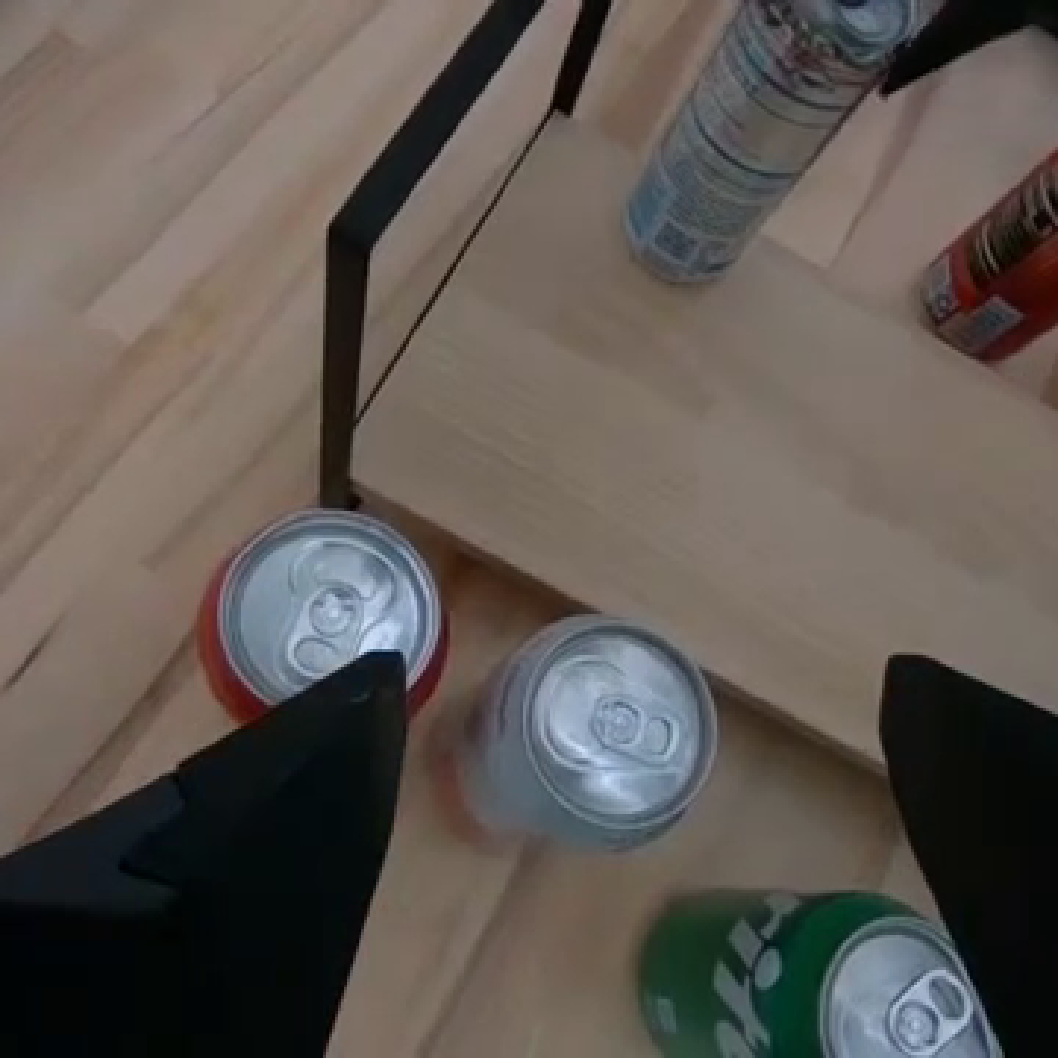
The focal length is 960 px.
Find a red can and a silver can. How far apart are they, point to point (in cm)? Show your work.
Red can: at (318, 592), depth ≈ 24.2 cm
Silver can: at (803, 54), depth ≈ 29.0 cm
Difference across the image ≈ 21.1 cm
Depth difference = 29.0 - 24.2 = 4.8 cm
Distance = √(difference across the image² + depth difference²) = √(21.1² + 4.8²) = 21.6 cm
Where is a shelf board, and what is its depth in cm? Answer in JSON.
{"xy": [718, 454], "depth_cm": 38.2}
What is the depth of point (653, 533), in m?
0.362
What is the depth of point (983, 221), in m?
0.457
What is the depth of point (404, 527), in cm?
38.0
